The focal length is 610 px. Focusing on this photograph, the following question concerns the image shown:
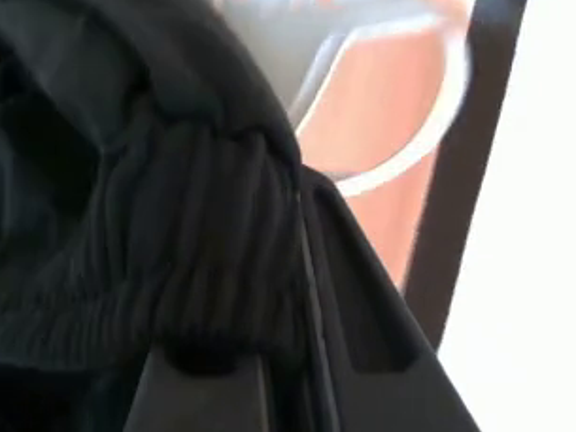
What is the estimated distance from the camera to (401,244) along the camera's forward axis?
92.3 cm

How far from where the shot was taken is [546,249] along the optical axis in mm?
773

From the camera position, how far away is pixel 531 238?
2.601 ft

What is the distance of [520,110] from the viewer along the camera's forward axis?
2.804ft

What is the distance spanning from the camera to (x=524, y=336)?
76.8 centimetres

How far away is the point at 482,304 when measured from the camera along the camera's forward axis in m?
0.826

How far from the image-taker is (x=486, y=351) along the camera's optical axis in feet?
2.635

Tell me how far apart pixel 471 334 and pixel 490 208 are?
0.169 m

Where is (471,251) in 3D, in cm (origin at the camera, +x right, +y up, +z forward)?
(24.3, -4.8, 86.0)

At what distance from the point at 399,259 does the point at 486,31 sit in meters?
0.361

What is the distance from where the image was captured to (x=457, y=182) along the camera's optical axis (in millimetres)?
908

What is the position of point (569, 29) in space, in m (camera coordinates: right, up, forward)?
(0.357, 0.240, 0.828)

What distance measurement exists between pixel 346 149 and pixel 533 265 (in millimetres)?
461

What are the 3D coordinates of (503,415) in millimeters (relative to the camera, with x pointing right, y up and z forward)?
(252, -237, 761)

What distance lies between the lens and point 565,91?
0.807m
